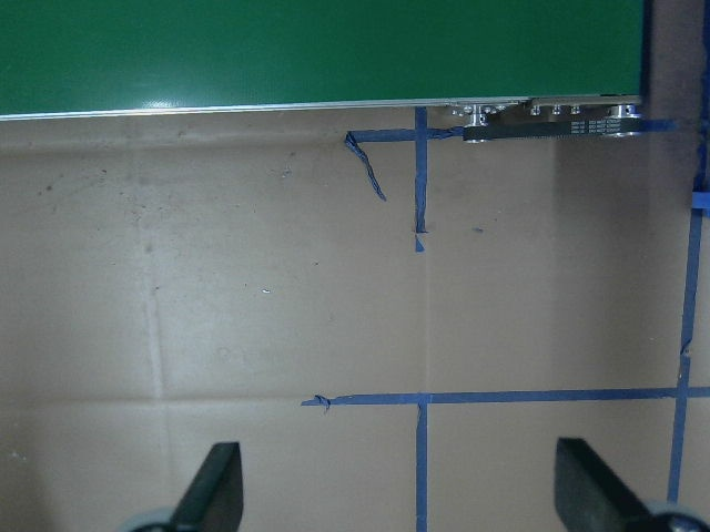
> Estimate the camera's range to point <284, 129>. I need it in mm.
444
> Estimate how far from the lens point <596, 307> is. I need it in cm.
46.3
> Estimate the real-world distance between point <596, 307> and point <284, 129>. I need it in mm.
318
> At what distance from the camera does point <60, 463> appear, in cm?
50.2
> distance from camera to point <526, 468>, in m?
0.490
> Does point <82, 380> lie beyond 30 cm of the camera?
yes
